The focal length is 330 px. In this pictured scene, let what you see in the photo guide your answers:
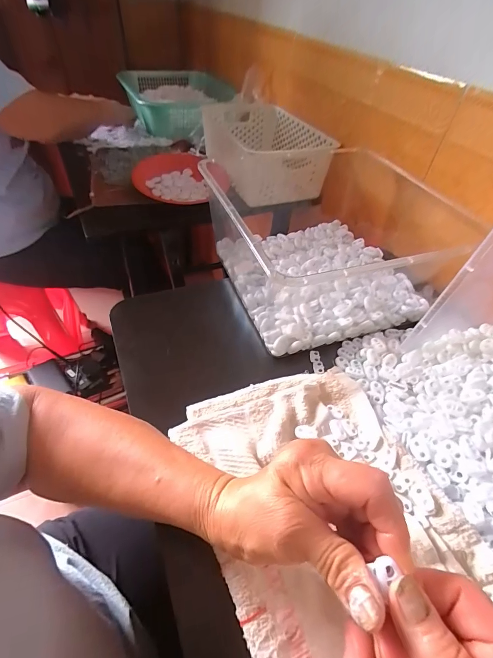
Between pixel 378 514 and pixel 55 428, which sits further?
pixel 55 428

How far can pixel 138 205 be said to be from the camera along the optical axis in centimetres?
63.5

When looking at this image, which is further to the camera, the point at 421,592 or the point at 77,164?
the point at 77,164

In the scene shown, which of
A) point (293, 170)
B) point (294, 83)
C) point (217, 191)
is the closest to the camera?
point (217, 191)

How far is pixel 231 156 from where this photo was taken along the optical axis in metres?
0.622

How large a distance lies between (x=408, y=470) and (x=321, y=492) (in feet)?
0.574

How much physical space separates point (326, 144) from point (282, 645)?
776 mm

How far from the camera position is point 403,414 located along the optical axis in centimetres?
35.2

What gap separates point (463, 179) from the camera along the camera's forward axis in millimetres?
458

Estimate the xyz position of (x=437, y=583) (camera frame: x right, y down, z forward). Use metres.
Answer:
(0.102, 0.135, 0.176)

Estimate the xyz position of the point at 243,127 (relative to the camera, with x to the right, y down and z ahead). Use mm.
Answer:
(-7, -510, 838)

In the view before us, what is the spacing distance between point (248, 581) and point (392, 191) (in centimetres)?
58.8

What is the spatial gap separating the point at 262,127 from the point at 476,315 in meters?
0.720

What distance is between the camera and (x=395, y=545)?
0.172 metres

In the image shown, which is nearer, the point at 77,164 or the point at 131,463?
the point at 131,463

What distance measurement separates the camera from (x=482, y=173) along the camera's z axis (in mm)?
444

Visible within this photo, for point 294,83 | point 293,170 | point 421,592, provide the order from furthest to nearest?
1. point 294,83
2. point 293,170
3. point 421,592

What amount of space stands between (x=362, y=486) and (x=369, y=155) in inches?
20.88

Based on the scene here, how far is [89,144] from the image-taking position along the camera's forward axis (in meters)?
0.801

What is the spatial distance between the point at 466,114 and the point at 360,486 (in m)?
0.509

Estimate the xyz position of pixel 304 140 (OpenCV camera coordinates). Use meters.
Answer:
(0.136, -0.439, 0.770)

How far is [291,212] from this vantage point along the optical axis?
0.715 meters

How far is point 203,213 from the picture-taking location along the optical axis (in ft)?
2.103
